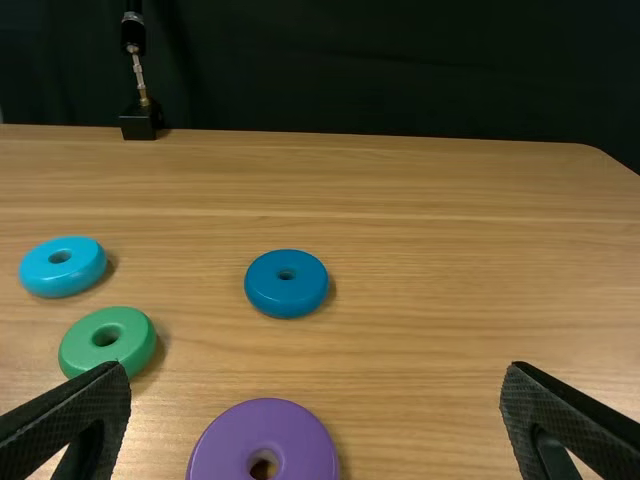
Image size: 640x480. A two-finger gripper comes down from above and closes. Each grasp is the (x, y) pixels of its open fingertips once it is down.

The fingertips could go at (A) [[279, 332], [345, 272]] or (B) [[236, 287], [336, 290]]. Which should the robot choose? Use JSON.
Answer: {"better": "B", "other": "slips"}

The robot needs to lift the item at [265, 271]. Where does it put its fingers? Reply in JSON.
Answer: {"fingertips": [[231, 289], [340, 288]]}

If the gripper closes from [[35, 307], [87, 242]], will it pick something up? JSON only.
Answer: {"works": true}

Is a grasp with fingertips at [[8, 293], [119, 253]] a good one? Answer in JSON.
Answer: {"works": true}

